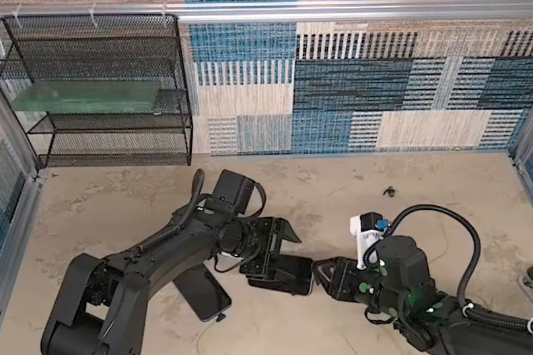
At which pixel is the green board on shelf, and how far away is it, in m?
(36, 98), 1.041 m
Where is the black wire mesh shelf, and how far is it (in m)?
(98, 87), 1.093 m
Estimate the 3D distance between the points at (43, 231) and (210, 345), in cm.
46.1
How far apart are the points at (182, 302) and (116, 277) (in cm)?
43.7
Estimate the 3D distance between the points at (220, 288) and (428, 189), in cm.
53.8
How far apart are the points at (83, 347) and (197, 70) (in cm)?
70.9
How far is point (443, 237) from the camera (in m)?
1.093
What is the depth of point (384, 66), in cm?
109.2
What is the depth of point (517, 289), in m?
1.003
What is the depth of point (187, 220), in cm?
70.7
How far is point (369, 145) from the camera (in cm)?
126.5
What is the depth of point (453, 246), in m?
1.074
